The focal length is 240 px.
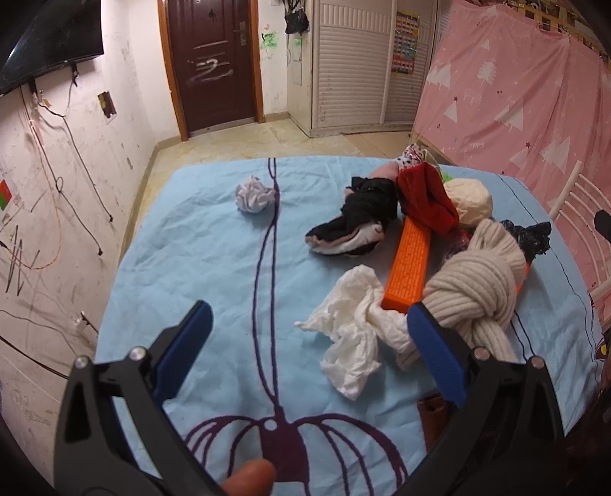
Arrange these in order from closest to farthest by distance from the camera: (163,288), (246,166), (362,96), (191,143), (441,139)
(163,288) < (246,166) < (441,139) < (362,96) < (191,143)

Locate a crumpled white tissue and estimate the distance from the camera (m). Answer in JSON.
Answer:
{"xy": [353, 328], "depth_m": 0.123}

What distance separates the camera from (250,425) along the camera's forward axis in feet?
0.33

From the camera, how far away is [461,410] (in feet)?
0.14

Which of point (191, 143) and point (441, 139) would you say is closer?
point (441, 139)

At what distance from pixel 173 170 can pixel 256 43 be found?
4.598 feet

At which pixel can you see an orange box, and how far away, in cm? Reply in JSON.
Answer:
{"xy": [411, 263], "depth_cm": 15.1}

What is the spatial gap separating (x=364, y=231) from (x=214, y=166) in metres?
0.21

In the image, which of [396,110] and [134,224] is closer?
[134,224]

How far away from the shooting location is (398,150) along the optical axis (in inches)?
73.76

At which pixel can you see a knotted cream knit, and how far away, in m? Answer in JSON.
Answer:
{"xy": [477, 298], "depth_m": 0.099}

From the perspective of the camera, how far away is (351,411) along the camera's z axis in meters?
0.11

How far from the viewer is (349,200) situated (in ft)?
0.58

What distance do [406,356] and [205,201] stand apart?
221 mm

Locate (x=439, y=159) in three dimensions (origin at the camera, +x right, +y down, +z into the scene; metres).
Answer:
(1.088, -0.682, 1.671)

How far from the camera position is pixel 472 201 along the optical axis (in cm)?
16.4

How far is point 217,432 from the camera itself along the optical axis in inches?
3.76

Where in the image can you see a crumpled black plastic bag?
(531,237)

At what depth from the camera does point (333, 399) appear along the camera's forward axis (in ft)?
0.37

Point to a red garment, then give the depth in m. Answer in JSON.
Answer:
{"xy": [424, 198], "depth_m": 0.151}

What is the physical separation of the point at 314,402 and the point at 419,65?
8.784 feet

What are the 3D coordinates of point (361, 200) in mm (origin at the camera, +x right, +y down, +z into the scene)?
(39, -30, 172)

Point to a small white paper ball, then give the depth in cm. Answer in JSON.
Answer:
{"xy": [254, 194], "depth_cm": 20.0}
